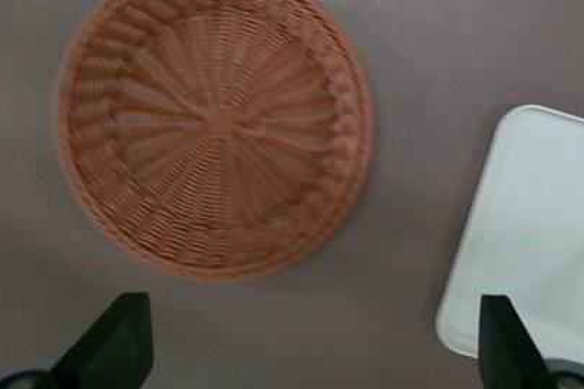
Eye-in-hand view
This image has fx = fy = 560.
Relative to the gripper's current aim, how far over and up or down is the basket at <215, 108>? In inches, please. left: 5.0, up: 0.1
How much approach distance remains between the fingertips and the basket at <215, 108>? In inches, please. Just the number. 15.2
